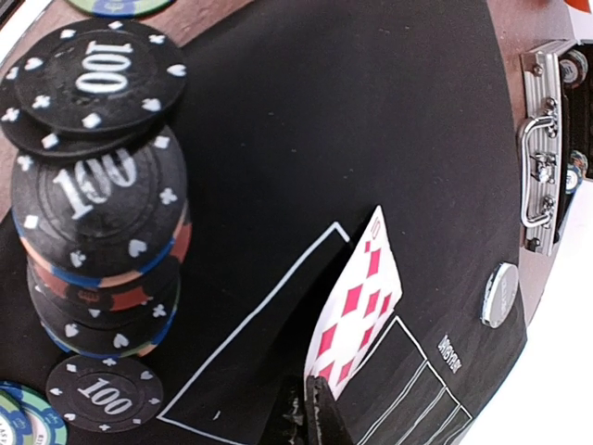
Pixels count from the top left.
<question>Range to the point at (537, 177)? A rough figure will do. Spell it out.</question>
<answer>Two hundred twenty millimetres.</answer>
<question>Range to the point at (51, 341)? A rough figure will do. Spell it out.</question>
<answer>Sixty-three millimetres.</answer>
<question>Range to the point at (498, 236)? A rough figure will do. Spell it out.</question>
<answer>Two hundred twelve millimetres.</answer>
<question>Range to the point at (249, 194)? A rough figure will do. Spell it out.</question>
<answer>Eighty-nine millimetres.</answer>
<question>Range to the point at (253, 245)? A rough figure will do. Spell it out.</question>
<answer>Ninety-four millimetres.</answer>
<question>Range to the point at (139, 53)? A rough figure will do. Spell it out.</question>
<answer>Fifty-seven millimetres.</answer>
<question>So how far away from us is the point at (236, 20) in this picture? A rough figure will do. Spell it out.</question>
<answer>Seventy-one millimetres.</answer>
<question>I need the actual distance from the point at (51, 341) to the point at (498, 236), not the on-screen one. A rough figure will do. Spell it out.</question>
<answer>Two hundred sixty-eight millimetres.</answer>
